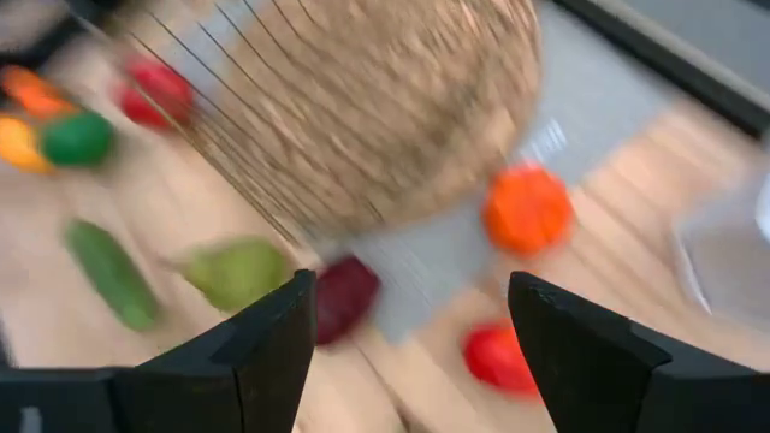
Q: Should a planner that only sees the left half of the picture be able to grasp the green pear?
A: yes
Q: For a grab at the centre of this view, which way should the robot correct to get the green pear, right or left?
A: left
